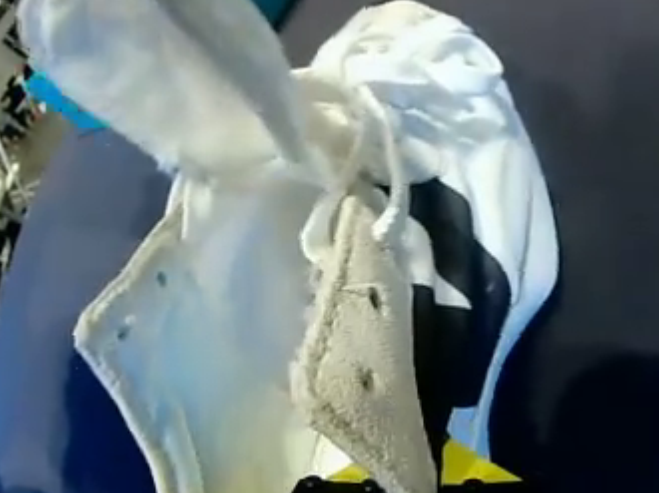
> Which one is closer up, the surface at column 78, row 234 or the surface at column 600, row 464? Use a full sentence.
When the surface at column 78, row 234 and the surface at column 600, row 464 are compared by distance to the camera, the closer is the surface at column 600, row 464.
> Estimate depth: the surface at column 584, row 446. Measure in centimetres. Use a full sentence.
The depth of the surface at column 584, row 446 is 12.8 centimeters.
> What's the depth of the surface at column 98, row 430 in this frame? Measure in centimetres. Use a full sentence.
In this image, the depth of the surface at column 98, row 430 is roughly 29.8 centimeters.
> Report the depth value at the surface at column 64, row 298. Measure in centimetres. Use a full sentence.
The surface at column 64, row 298 is at a depth of 41.1 centimeters.
